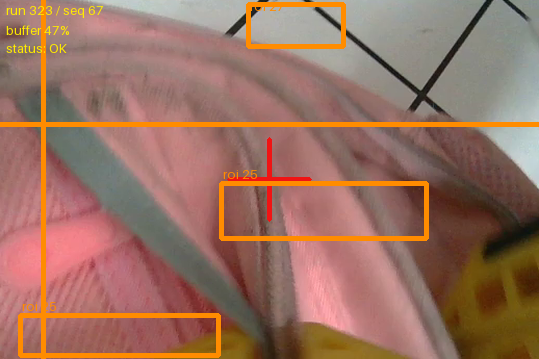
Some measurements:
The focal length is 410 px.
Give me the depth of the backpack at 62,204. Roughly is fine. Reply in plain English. The camera is 14 cm from the backpack at 62,204.
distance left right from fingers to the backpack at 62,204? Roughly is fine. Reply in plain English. Best guess: 7 cm to the left.
